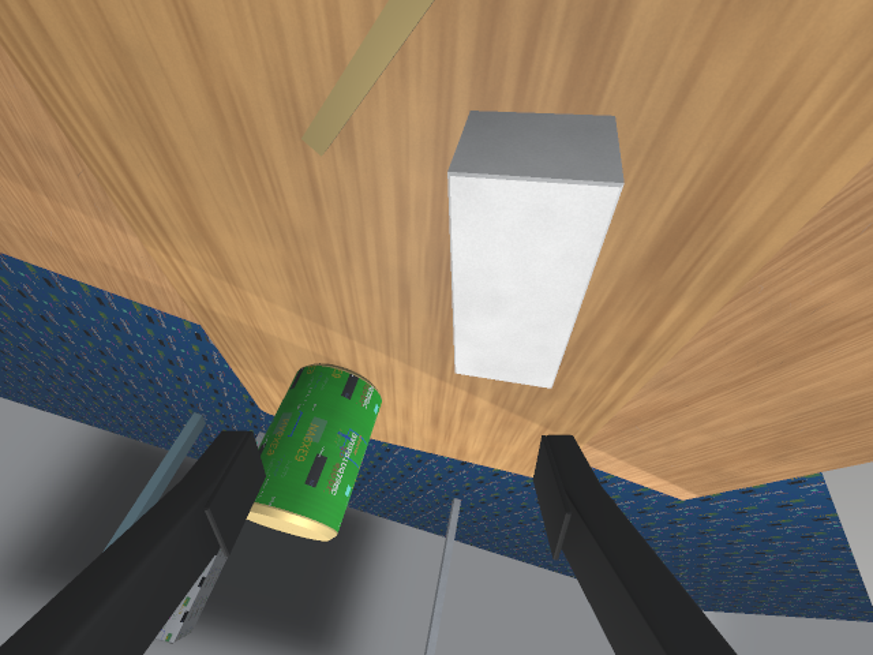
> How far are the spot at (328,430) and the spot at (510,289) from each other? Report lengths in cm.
18
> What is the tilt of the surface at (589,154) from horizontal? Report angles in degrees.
90
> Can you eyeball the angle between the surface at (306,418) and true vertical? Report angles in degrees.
0
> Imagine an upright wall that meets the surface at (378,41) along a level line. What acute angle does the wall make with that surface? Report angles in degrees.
90
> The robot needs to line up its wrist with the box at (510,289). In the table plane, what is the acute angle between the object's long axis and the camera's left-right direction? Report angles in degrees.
87
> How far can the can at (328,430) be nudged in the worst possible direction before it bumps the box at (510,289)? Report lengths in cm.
12
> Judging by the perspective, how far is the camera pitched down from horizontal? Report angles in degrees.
37
